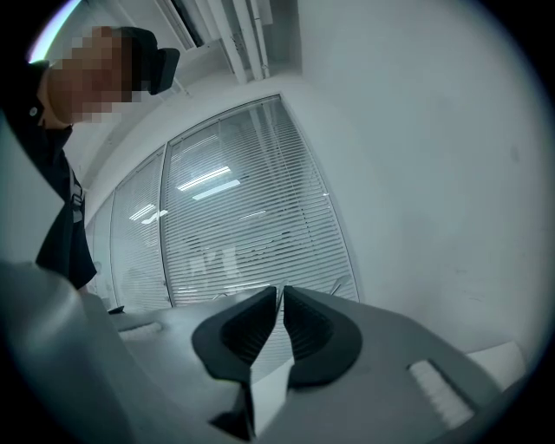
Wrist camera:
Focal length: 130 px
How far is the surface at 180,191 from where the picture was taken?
Approximately 71.3 cm.
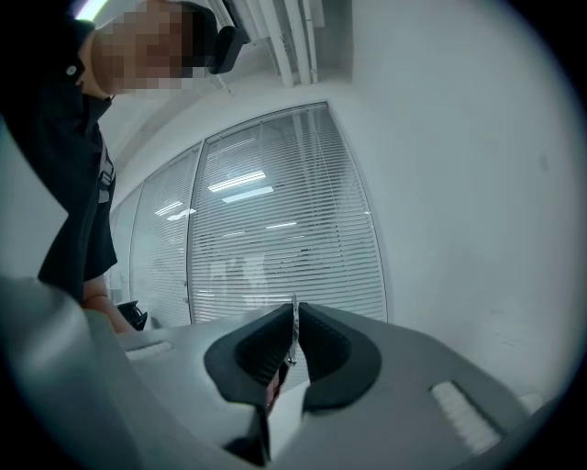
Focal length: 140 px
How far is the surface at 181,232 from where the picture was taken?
Approximately 80.7 cm.
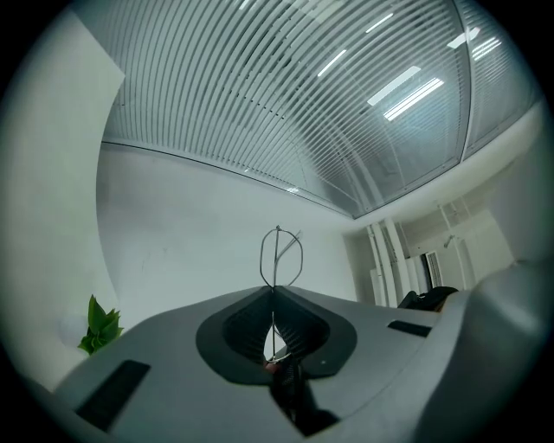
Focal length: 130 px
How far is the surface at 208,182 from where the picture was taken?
Approximately 51.1 cm.
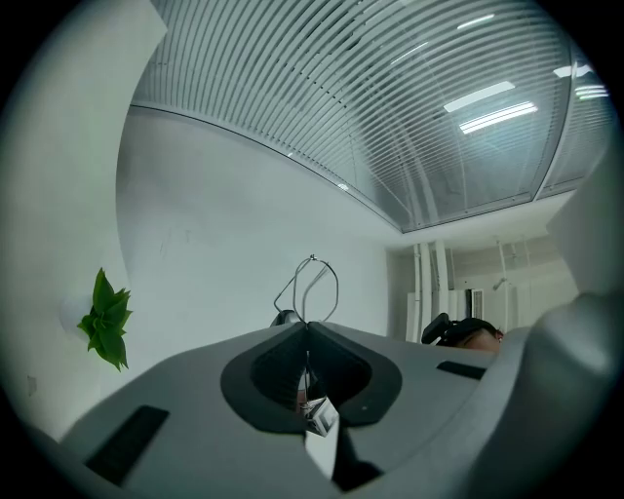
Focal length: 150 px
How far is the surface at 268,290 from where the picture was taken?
Approximately 66.1 cm.
